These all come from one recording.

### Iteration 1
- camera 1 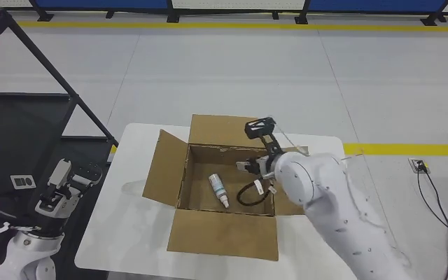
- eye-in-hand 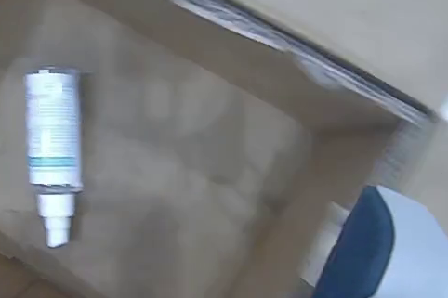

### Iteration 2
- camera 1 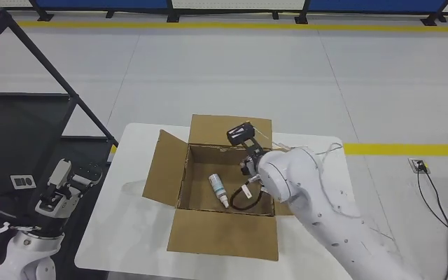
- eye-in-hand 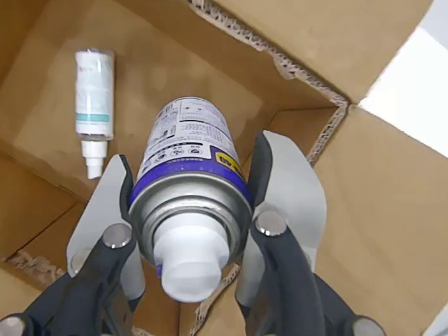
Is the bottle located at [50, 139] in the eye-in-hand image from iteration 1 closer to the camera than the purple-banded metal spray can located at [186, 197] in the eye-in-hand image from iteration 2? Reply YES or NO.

NO

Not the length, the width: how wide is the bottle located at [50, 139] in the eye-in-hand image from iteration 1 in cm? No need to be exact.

4

